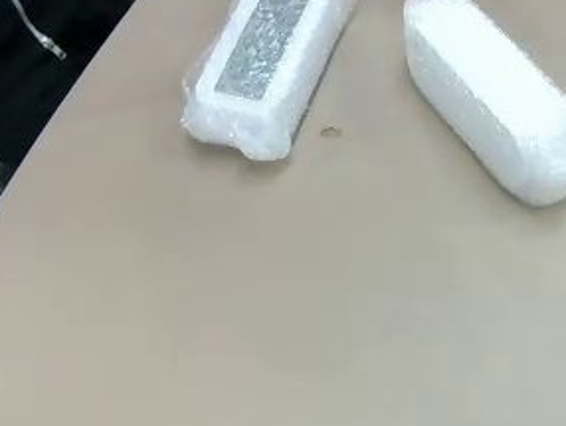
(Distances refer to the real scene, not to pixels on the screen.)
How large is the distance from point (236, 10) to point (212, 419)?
313 mm

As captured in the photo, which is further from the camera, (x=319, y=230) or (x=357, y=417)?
(x=319, y=230)

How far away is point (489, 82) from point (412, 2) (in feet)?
0.30

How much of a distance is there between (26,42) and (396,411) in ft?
1.62

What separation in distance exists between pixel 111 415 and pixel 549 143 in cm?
35.3

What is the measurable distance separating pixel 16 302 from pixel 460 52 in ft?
1.26

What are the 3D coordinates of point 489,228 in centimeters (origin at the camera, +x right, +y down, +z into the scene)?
(14.7, 1.0, 49.6)

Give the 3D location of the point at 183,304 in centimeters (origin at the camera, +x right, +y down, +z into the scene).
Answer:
(-7.4, 6.5, 51.7)

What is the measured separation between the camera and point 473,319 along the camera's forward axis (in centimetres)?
47.1

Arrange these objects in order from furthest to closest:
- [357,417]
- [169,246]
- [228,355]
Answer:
[169,246] > [228,355] > [357,417]

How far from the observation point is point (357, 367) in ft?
1.55

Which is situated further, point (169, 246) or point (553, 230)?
point (169, 246)

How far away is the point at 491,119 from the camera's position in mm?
457

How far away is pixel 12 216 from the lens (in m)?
0.58

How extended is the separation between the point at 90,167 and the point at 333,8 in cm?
23.6

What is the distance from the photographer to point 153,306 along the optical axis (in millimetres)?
521

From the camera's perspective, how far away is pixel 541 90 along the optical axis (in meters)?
0.45

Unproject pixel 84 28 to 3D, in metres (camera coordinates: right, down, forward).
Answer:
(-0.220, -0.201, 0.749)

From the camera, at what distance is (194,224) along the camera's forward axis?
0.54 metres

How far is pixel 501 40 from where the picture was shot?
47.0 centimetres

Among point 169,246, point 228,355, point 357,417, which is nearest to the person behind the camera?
point 357,417

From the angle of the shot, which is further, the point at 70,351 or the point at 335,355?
the point at 70,351

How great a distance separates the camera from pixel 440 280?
48.7 centimetres
